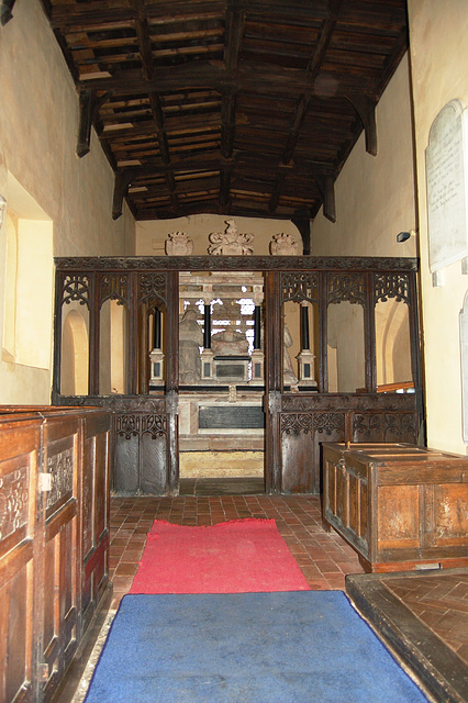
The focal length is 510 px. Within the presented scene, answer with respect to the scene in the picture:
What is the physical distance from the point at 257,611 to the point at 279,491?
10.5 ft

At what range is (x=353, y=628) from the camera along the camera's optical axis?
2627 millimetres

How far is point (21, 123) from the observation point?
17.3ft

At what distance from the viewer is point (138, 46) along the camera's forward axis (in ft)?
22.8

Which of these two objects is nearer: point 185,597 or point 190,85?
point 185,597

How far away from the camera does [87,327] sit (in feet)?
26.5

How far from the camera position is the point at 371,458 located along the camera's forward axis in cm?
345

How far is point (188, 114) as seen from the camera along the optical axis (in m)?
9.06

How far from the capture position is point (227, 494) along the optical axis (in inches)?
242

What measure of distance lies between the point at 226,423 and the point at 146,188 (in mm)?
6295

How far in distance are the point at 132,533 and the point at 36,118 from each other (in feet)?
15.3

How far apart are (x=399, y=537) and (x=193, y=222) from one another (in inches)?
464

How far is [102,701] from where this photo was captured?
203cm

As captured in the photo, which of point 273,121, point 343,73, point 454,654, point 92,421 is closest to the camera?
point 454,654

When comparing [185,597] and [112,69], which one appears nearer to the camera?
[185,597]

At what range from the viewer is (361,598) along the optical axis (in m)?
2.64

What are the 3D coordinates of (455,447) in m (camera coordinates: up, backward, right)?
(-0.86, -4.52, 1.98)

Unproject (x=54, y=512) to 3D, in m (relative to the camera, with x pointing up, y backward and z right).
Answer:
(-0.63, -1.98, -0.70)

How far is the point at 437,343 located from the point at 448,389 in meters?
0.47

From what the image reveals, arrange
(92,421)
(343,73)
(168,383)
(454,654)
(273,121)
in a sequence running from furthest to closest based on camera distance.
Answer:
(273,121), (343,73), (168,383), (92,421), (454,654)

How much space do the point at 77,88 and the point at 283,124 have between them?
3578 millimetres

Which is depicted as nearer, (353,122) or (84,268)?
(84,268)

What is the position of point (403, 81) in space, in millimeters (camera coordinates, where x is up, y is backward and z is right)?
(3621, -6781, 2279)
